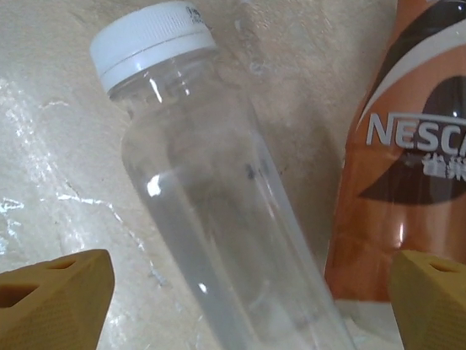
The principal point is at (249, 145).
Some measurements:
Along the camera's axes (x right, y down, z forward), how many inches is the bottle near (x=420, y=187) from the gripper's fingertips in x, in y, and in z? Make each value positive if it lies on that axis's positive side of the fingertips.

2.2, -0.8, 0.6

